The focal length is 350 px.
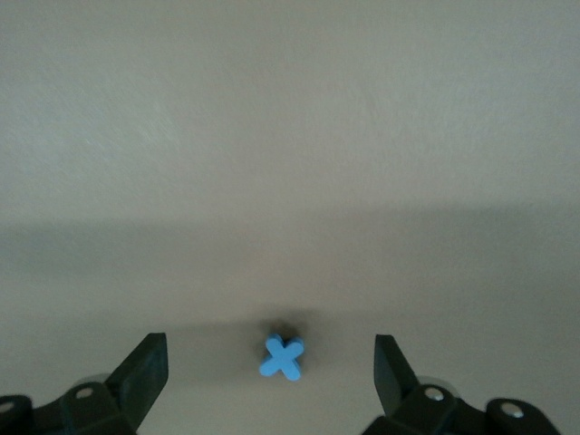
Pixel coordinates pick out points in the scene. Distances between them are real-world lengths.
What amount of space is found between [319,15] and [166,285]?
17.6 cm

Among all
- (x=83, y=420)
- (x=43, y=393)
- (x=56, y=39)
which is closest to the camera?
(x=83, y=420)

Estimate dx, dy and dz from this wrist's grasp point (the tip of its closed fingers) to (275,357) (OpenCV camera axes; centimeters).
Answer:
(0.0, 1.8, 4.1)

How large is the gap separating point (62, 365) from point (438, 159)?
0.26 meters

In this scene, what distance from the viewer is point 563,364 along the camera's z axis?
0.21 m

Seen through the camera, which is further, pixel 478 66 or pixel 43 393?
pixel 43 393

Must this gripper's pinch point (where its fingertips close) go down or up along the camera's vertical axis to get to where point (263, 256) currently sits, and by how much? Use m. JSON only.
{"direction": "up", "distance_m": 0.041}

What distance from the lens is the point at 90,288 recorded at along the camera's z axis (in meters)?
0.21

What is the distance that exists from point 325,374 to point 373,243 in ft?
0.28

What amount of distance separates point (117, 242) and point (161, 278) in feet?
0.11

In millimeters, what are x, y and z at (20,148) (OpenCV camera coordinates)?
(-155, -41, 197)

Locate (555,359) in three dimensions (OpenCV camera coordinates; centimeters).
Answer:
(16.2, 8.5, 21.5)

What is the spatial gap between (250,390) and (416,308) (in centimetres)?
11.3

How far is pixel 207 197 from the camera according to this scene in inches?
7.94

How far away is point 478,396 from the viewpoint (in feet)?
0.71

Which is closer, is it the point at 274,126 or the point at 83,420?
the point at 83,420

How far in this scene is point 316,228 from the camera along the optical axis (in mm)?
204

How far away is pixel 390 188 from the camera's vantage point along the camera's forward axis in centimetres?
20.2

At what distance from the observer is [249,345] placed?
0.21 metres

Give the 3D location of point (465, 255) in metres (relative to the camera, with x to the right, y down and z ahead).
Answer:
(0.102, 0.020, 0.207)

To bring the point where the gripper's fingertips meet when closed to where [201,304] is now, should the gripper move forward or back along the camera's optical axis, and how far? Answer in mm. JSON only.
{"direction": "forward", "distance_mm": 45}

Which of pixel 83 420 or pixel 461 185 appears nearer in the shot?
pixel 83 420

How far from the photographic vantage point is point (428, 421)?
9.1cm

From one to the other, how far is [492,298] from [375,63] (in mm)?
154

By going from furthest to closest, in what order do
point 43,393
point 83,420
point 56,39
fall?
point 43,393 > point 56,39 > point 83,420

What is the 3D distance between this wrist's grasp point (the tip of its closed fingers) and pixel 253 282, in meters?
0.05

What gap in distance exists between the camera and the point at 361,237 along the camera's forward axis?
0.20 m
